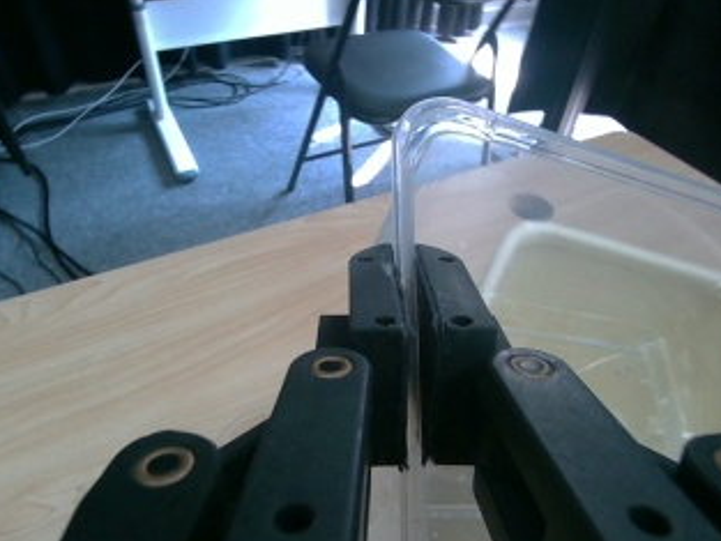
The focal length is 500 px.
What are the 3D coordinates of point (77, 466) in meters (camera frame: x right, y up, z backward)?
(-0.184, -0.127, -0.320)

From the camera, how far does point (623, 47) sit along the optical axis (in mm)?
1437

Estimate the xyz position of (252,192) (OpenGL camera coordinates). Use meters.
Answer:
(-0.329, 0.238, -1.518)

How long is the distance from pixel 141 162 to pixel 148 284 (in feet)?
4.343

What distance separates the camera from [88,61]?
71.82 inches

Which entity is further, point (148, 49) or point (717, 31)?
point (148, 49)

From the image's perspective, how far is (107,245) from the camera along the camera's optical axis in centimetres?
132.3

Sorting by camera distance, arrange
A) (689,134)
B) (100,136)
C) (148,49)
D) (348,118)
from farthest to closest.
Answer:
1. (100,136)
2. (148,49)
3. (689,134)
4. (348,118)

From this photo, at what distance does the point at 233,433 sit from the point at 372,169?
53.43 inches

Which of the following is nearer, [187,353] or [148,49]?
[187,353]

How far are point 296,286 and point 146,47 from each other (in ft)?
4.717

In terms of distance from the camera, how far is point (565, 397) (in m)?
0.066

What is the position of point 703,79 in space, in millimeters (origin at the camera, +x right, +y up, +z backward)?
(918, 511, -1338)

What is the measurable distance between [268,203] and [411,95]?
0.586 metres

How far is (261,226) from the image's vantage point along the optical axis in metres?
1.412

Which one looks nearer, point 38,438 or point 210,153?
point 38,438

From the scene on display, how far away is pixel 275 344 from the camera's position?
0.399 m

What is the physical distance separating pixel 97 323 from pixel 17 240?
114.7 centimetres

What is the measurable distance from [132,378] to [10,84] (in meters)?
1.880

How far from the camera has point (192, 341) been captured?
1.295 feet

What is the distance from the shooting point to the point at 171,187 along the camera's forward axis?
4.968 ft

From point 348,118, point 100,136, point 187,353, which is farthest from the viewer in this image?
point 100,136

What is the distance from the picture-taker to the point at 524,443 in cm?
6.2
